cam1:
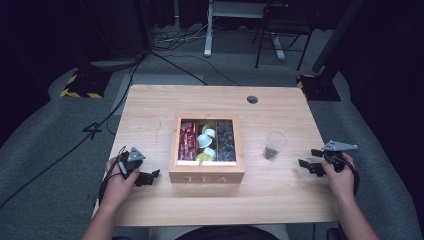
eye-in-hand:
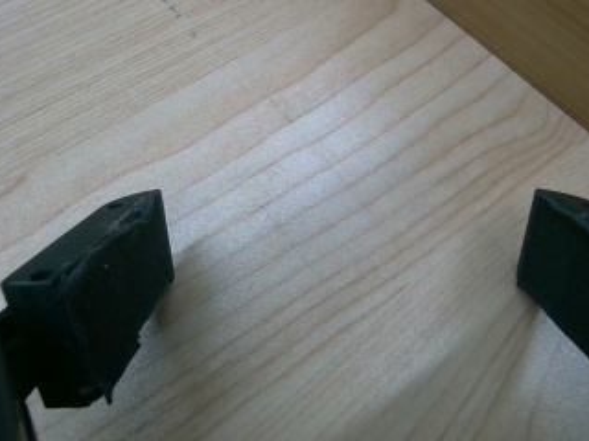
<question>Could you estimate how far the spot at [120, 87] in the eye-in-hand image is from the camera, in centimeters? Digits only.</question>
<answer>12.3</answer>
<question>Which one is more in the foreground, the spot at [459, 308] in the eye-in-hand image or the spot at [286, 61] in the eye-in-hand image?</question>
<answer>spot at [459, 308] in the eye-in-hand image</answer>
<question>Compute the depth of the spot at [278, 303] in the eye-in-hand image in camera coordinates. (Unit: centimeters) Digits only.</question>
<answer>9.5</answer>
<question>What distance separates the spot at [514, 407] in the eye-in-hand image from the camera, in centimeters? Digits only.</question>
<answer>8.3</answer>
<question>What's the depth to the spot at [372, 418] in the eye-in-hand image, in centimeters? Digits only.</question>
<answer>8.4</answer>
